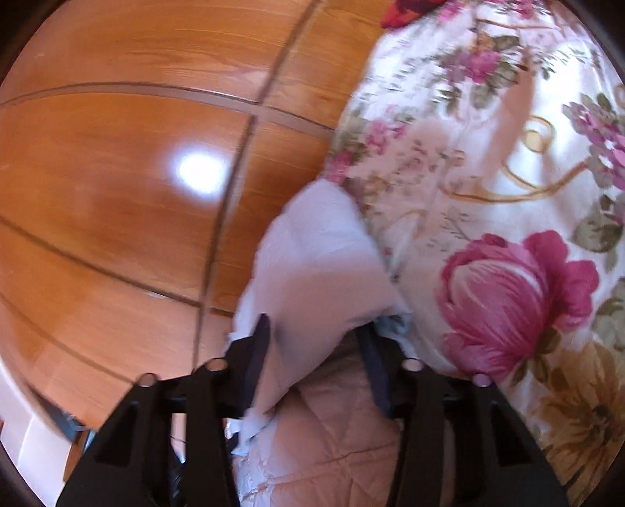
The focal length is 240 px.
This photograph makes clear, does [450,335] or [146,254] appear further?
[146,254]

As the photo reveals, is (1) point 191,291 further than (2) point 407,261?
Yes

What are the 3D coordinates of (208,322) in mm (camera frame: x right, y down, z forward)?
(-229, 139, 494)

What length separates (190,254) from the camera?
16.99 inches

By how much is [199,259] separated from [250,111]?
29.3 centimetres

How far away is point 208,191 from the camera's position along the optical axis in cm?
39.2

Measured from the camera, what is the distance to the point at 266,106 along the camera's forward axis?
1.139 feet

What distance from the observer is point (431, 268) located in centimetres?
10.8

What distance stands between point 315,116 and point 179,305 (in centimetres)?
47.2

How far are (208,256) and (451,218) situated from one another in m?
0.430

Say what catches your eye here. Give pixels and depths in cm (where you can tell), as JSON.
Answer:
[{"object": "pale fabric", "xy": [312, 265]}, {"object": "floral bedspread", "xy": [508, 194], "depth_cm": 7.2}]

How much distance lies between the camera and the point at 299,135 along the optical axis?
0.375 meters

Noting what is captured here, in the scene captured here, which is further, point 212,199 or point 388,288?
point 212,199

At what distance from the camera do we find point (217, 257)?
442mm

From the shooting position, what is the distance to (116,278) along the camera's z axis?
41.9 centimetres

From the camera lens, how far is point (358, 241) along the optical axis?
13.8 cm

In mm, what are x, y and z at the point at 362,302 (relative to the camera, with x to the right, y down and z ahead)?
(24, 20, 109)

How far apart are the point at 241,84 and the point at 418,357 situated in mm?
453
